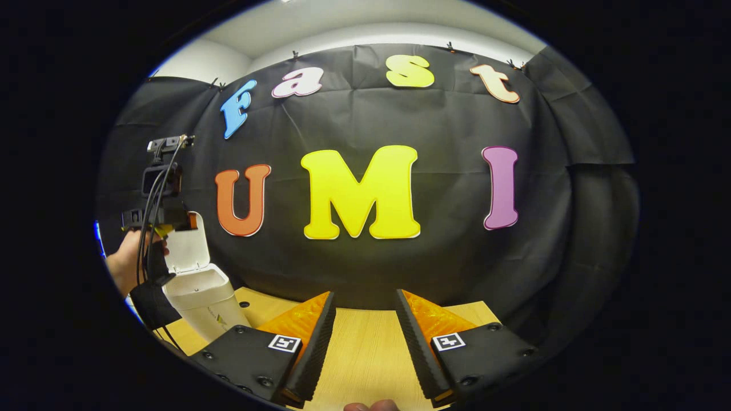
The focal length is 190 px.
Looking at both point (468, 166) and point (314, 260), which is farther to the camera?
point (314, 260)

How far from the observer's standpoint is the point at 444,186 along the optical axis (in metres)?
0.517

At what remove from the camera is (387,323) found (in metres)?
0.540

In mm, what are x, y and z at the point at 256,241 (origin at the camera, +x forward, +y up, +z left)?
(611, -137, 440)

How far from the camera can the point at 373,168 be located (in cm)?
53.8

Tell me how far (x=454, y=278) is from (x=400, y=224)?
1.026 ft

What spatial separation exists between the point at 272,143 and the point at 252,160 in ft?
0.382

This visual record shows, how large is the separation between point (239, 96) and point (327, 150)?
0.718 meters

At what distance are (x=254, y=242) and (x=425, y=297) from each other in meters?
0.702

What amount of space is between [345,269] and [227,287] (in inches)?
15.00

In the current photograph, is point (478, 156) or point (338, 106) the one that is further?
point (338, 106)

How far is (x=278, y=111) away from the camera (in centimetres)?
57.9

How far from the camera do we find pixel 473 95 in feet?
1.631

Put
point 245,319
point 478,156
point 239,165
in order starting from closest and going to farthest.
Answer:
1. point 245,319
2. point 478,156
3. point 239,165

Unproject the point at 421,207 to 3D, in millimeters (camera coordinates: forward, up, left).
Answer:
(527, 12, -161)

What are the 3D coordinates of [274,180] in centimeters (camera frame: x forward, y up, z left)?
(59.4, 12.6, 34.1)

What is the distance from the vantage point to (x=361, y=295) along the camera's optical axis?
1.984 feet

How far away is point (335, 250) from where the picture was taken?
0.567 metres

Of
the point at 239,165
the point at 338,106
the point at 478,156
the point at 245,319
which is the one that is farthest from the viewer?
the point at 239,165

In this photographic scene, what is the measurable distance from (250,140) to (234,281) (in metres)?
0.777

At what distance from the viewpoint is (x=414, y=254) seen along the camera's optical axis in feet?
1.768

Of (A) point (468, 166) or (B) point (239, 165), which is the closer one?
(A) point (468, 166)

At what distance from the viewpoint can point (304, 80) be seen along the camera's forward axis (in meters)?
0.559
